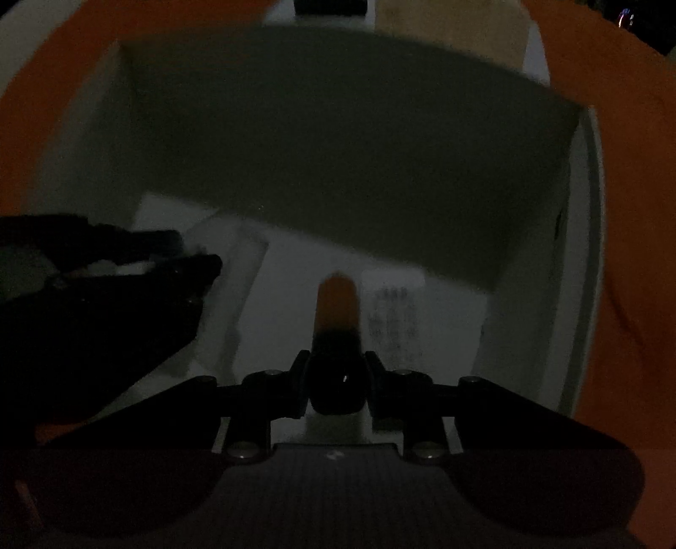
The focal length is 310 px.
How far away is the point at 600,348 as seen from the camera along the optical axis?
0.211m

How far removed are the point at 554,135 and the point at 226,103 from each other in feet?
0.811

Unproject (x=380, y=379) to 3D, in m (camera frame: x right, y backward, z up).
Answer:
(0.013, -0.104, -0.030)

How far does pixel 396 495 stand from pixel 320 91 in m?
0.226

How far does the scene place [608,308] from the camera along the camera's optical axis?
0.707 ft

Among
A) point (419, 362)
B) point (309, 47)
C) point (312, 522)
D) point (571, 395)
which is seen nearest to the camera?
point (312, 522)

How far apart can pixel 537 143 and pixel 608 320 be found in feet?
0.595

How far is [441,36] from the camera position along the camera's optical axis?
0.199 meters

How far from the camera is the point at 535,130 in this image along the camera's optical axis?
0.156 meters

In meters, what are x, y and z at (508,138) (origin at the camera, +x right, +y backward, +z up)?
(0.113, -0.173, 0.103)

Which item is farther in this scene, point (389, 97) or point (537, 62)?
point (537, 62)

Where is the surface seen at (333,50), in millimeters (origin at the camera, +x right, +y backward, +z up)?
(-5, -152, 149)

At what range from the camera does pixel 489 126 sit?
0.171 m

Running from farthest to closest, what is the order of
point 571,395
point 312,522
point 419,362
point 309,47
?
point 419,362 > point 309,47 > point 571,395 > point 312,522

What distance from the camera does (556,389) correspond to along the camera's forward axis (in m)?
0.105

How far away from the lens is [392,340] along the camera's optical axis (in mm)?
220

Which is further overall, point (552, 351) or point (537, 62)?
point (537, 62)

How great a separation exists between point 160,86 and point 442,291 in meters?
0.296

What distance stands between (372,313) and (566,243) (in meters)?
0.139

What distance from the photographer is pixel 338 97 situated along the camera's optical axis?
0.189 m

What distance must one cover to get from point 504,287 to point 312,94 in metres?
0.200

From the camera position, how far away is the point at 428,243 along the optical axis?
232 millimetres

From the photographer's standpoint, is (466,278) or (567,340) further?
(466,278)
